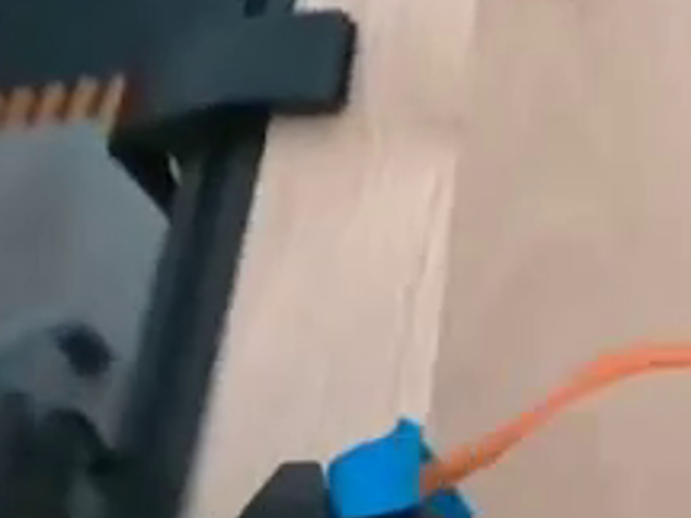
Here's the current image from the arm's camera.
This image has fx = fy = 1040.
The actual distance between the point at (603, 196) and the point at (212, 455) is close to 9 centimetres.
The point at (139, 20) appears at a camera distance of 161 centimetres.
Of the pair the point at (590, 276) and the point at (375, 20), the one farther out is the point at (375, 20).
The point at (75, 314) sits 132 centimetres from the camera.
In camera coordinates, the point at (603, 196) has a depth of 19 centimetres.
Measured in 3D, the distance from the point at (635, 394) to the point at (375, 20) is 11 centimetres.
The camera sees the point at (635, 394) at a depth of 17 centimetres.
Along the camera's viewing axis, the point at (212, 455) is 19 centimetres out.
